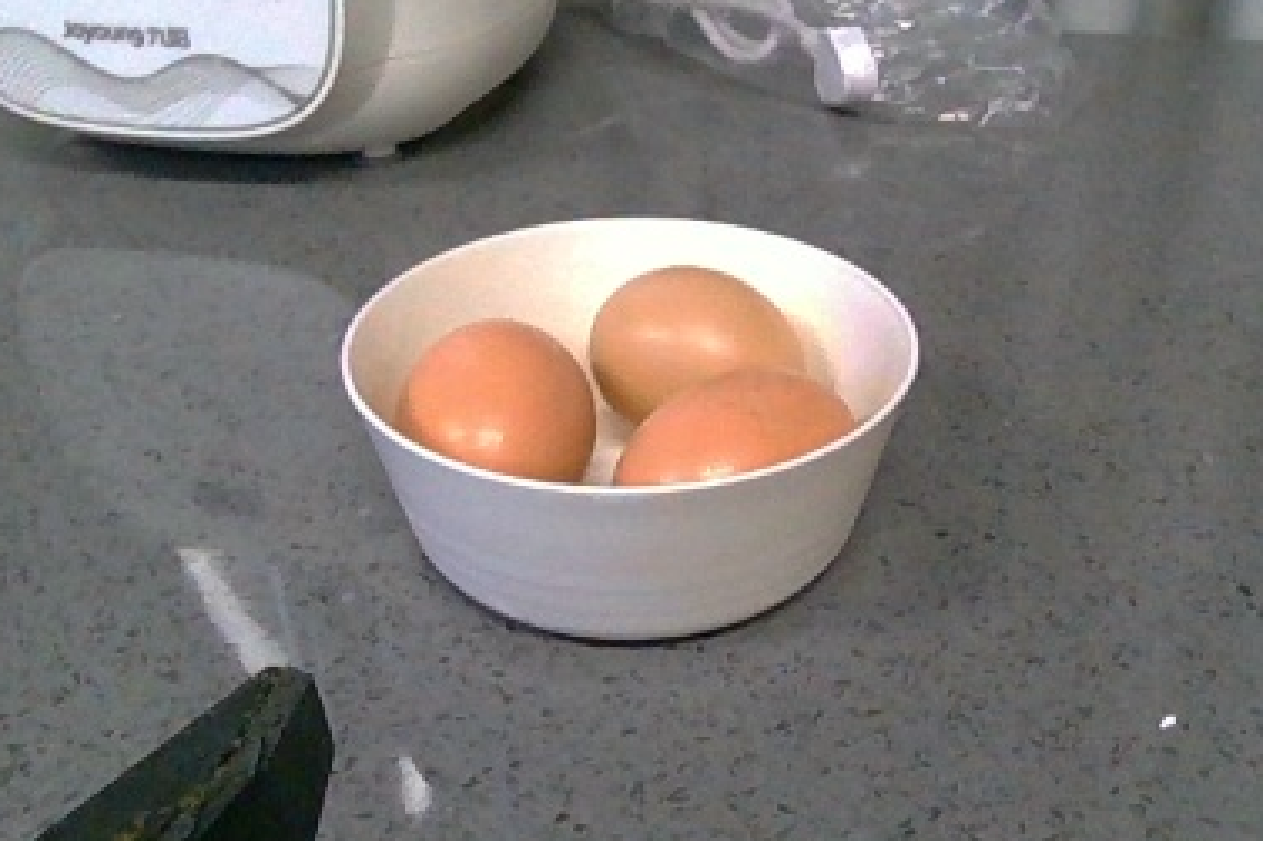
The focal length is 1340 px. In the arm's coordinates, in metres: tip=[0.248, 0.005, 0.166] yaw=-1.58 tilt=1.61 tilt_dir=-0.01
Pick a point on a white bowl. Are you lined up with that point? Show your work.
White bowl: pixel (614, 564)
Where the gripper would land, going straight down: below the picture
Gap right in the picture: about -0.033 m
Gap up in the picture: about 0.126 m
Picture right, in the arm's axes = (cos(yaw), sin(yaw)) = (cos(-1.58), sin(-1.58)) = (-0.009, -1.000)
Picture up, in the arm's axes = (-sin(yaw), cos(yaw)) = (1.000, -0.009)
Move = gap right * picture right + gap up * picture up = -0.033 * (-0.009, -1.000) + 0.126 * (1.000, -0.009) = (0.126, 0.032) m
Target = tip + move = (0.248, 0.005) + (0.126, 0.032) = (0.374, 0.037) m
Length of the move = sqrt(0.126^2 + 0.032^2) = 0.130 m
Lined up (within 0.02 m)? 0.130 >= 0.02, so no
